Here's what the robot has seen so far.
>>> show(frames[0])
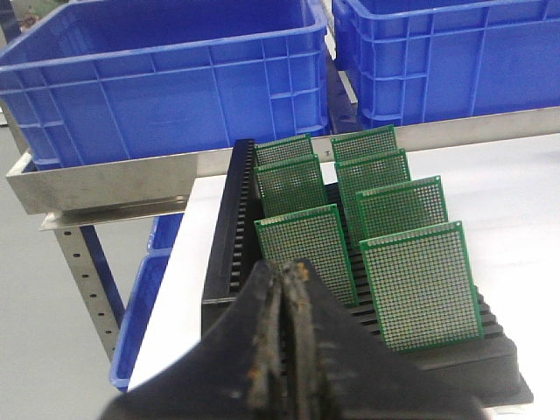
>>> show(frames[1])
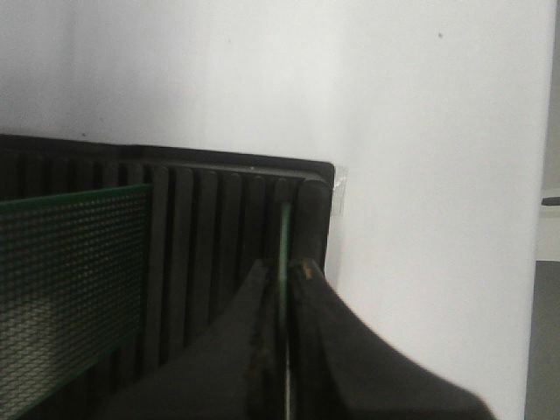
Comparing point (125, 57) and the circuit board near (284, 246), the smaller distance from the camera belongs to the circuit board near (284, 246).
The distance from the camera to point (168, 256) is 0.172 meters.
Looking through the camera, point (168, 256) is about 0.172 meters away.
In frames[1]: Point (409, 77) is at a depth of 0.207 meters.
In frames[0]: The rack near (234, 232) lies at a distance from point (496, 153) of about 0.412 meters.
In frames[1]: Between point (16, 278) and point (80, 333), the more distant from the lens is point (80, 333).
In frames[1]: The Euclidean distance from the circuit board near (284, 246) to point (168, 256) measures 0.047 meters.
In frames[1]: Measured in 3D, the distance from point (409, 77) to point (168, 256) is 0.138 meters.
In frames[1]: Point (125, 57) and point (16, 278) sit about 0.119 meters from each other.
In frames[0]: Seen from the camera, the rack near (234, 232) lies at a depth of 0.289 meters.
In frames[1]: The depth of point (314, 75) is 0.205 meters.
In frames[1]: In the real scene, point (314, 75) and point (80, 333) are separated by 0.145 meters, point to point.
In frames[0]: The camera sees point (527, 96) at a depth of 0.574 meters.
